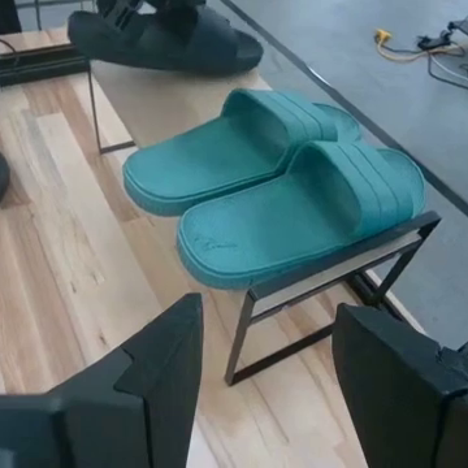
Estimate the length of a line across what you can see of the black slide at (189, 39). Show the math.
True span ≈ 23.9 cm
Edges: (68, 27), (260, 46)
Span in pixels = √((260 − 68)² + (46 − 27)²) = 193 px
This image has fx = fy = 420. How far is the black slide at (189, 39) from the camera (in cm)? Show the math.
Distance = focal length × true span ÷ span in pixels = 420 × 23.9 ÷ 193 = 52.0 cm
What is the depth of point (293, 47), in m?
2.769
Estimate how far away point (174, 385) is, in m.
0.072
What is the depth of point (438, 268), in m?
1.689
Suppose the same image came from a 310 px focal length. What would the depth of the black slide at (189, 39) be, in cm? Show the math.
Distance = focal length × true span ÷ span in pixels = 310 × 23.9 ÷ 193 = 38.4 cm
